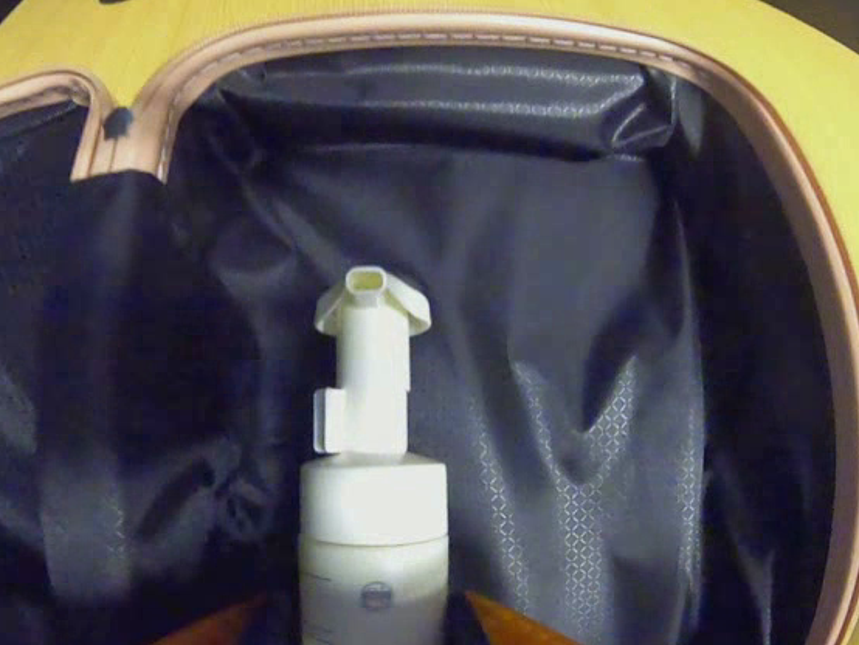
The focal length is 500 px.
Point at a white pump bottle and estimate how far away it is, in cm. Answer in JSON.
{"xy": [376, 490], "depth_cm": 11.1}
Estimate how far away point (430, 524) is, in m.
0.115
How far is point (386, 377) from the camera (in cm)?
12.6
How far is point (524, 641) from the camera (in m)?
0.099
